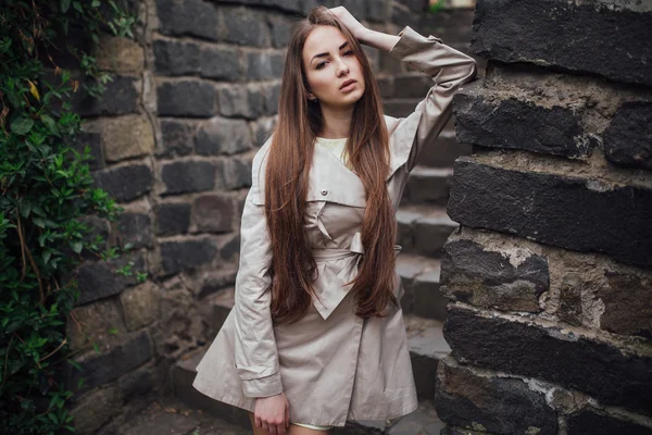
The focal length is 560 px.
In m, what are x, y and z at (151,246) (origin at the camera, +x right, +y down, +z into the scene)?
(-0.91, 0.15, 2.90)

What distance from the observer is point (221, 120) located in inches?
126

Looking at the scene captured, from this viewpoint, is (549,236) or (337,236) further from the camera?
(337,236)

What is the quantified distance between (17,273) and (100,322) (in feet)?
1.78

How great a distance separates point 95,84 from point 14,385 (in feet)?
4.34

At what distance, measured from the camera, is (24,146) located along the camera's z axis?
7.13 feet

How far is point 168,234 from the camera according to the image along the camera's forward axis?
9.80 feet

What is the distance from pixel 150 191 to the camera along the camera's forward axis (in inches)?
113

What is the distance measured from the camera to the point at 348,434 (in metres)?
2.29

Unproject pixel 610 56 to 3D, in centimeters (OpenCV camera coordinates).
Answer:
(66, -38, 130)

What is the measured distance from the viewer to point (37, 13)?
2.17 meters

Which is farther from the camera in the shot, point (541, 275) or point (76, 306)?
point (76, 306)

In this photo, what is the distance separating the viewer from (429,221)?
309 cm

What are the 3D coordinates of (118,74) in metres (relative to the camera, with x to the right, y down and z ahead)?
(-0.98, -0.68, 2.64)

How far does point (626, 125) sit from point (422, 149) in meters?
0.64

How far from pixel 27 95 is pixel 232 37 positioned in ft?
4.26

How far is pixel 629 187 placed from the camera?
1324 mm

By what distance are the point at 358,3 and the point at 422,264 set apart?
258 centimetres

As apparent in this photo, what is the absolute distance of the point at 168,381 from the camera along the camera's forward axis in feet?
9.99

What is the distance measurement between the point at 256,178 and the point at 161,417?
1.68 metres

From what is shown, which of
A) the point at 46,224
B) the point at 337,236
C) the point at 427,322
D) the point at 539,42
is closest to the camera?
the point at 539,42

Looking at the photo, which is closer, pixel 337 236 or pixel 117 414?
pixel 337 236

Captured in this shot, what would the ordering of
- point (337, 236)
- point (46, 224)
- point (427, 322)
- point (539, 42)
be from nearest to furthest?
point (539, 42)
point (337, 236)
point (46, 224)
point (427, 322)
